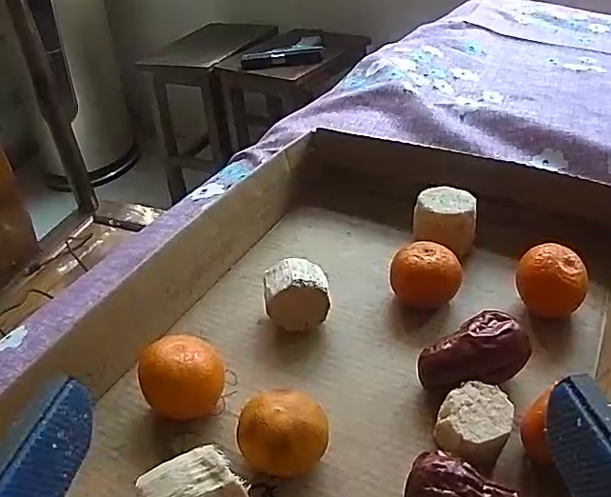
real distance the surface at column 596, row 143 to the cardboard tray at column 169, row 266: 29.8 centimetres
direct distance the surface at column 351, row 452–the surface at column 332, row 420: 1.8 centimetres
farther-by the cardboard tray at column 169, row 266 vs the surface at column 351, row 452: 5.9 centimetres
